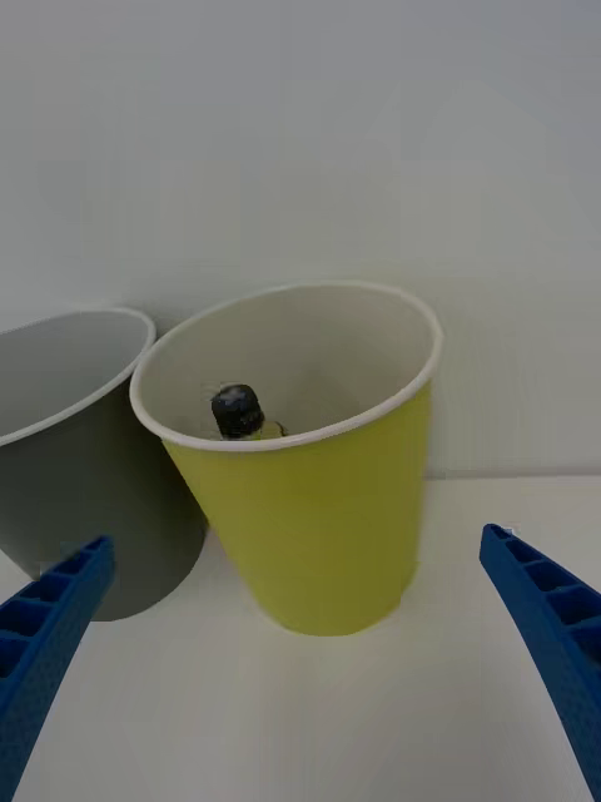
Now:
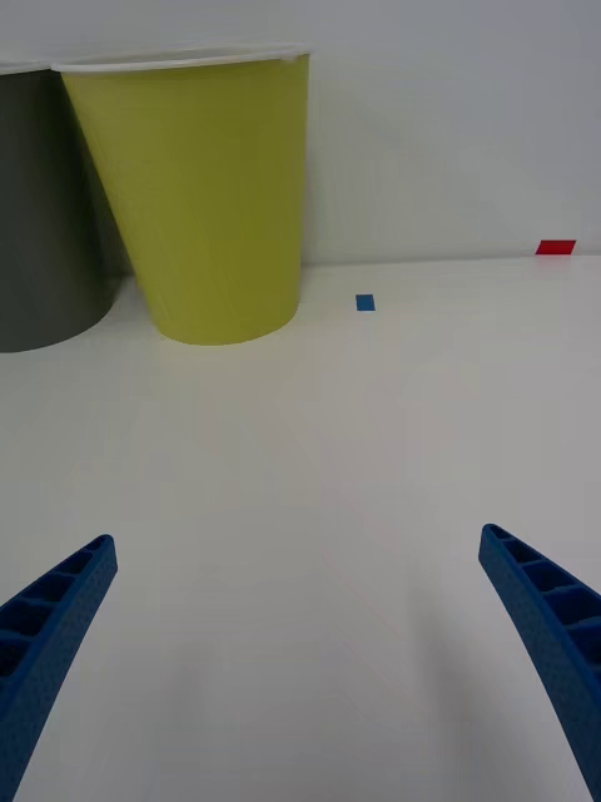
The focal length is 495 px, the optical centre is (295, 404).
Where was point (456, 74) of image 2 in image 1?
out of view
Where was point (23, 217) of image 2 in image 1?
[108, 520]
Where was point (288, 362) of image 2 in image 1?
[407, 683]
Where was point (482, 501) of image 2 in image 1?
out of view
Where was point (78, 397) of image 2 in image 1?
[166, 721]
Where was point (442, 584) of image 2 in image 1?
out of view
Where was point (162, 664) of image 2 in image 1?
out of view
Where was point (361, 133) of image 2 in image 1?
[489, 355]
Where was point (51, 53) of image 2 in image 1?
[142, 302]
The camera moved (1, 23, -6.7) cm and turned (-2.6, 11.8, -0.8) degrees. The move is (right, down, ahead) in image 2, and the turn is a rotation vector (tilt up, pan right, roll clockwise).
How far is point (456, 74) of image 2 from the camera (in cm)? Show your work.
Match in image 1: out of view, so can't triangulate
Depth ≈ 49.2 cm
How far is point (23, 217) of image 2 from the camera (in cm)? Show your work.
Match in image 1: (108, 520)
Lens distortion: small
Without the rotation = (108, 520) rotated by (2.6, -11.8, 0.8) degrees = (-19, 504)
Disparity in y = 504 - 217 = 287 px
Pixels from centre = 504 - 404 = 100 px
Depth = (focal length · move down - pixels from centre · move ahead) / disparity = (495 · 23 - 100 · (-6.7)) / 287 = (11385 - (-670)) / 287 = 12055 / 287 = 42.0 cm
